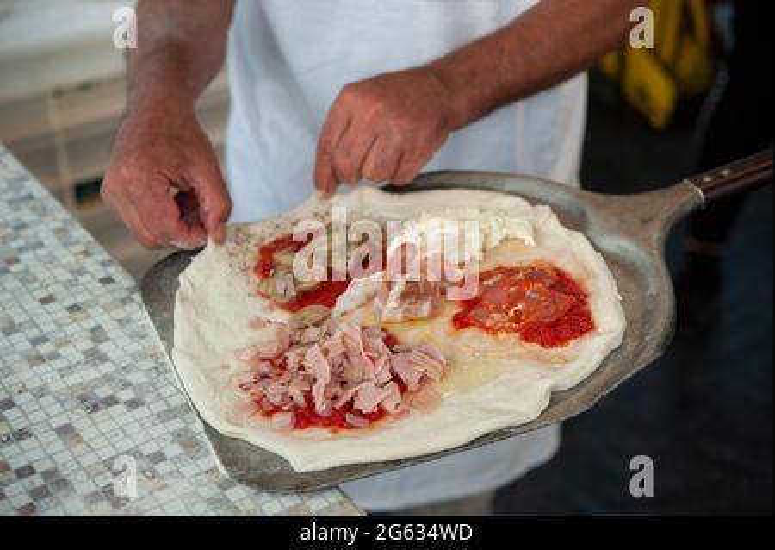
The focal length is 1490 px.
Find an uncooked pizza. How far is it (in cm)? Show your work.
Position in the image: (390, 323)
Endpoints: (173, 350), (617, 295)
Size in the image = sqrt((617 - 173)^2 + (350 - 295)^2) = 447 px
Physical size: about 32.5 cm
Distance = focal length * physical size / size in the image = 1490 * 32.5 / 447 = 108.3 cm
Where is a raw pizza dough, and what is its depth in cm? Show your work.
Position in the image: (472, 364)
Endpoints: (173, 350), (624, 326)
Size in the image = sqrt((624 - 173)^2 + (350 - 326)^2) = 452 px
Physical size: about 31.5 cm
Distance = focal length * physical size / size in the image = 1490 * 31.5 / 452 = 103.8 cm
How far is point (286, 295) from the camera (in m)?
1.119
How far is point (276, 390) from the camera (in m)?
0.995
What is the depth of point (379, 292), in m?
1.098
